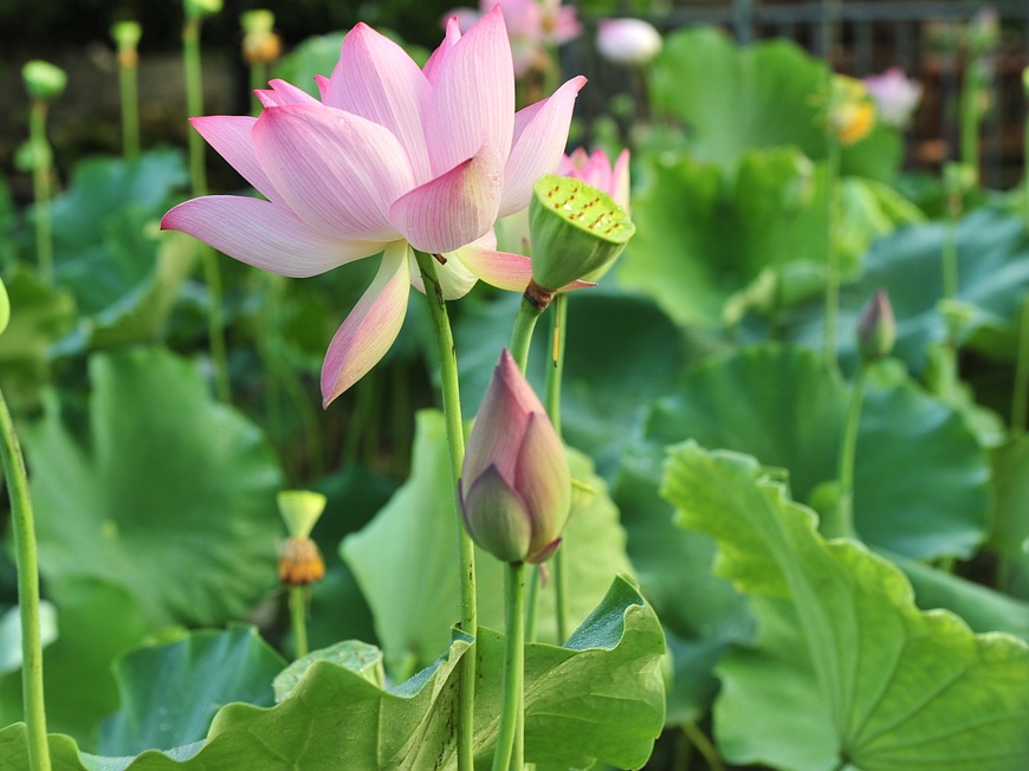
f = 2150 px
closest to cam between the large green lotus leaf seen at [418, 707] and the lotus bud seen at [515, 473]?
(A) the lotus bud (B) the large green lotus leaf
(A)

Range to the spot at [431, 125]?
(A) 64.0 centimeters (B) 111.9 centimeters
(B)

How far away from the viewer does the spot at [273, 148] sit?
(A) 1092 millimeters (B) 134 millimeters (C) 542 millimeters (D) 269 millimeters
(A)

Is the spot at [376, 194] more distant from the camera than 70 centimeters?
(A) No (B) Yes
(B)

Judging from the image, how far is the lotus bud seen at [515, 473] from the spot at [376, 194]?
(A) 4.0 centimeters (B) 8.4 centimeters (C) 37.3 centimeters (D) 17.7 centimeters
(D)

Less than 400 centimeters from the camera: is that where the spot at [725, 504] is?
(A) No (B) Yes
(B)

